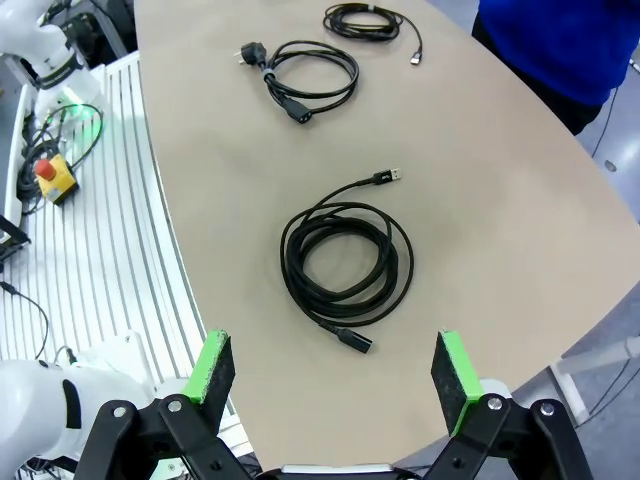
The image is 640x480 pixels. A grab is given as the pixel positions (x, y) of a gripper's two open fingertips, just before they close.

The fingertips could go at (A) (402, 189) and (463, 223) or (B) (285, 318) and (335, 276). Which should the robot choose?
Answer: B

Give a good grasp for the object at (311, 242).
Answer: [[365, 253], [420, 250]]

